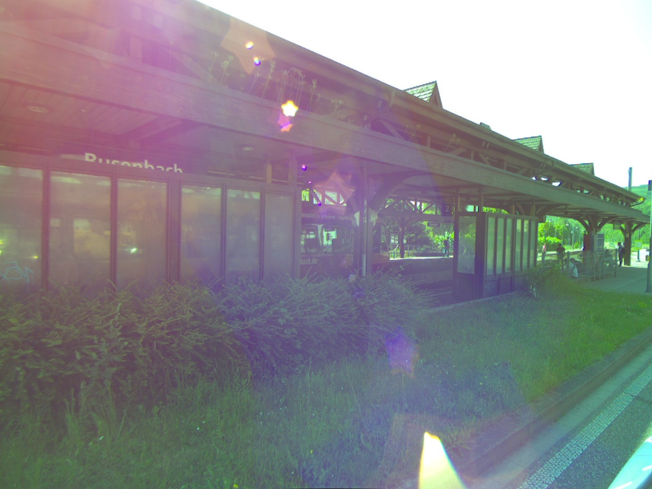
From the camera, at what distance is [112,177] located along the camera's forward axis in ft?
14.1

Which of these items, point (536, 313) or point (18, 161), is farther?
point (536, 313)

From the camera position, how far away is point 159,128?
17.2 feet

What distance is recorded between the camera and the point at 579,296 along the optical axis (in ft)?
31.9

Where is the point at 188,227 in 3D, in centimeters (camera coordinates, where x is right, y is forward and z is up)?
(-165, 493, 20)

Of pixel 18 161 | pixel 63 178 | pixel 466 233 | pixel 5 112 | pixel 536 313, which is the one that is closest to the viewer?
pixel 18 161

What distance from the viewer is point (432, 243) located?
40.4m

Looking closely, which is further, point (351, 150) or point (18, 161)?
point (351, 150)

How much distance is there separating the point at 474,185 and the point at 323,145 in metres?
5.74

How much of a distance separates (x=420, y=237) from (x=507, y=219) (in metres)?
28.8

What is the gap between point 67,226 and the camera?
4.08m

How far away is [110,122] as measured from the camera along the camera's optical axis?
196 inches

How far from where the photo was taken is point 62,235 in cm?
406

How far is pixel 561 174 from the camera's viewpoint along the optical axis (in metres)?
18.0

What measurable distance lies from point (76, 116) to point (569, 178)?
795 inches

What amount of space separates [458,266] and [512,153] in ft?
25.7

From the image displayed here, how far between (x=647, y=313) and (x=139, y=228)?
29.5 feet

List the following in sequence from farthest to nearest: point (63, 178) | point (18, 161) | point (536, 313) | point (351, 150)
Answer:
1. point (536, 313)
2. point (351, 150)
3. point (63, 178)
4. point (18, 161)

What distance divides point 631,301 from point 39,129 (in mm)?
12059

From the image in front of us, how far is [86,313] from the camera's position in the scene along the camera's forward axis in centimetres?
993

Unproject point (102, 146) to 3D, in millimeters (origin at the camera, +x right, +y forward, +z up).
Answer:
(-2939, 5390, 1249)

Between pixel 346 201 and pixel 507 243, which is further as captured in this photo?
pixel 507 243

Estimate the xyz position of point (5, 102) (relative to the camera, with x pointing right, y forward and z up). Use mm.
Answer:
(-3277, 4195, 1399)
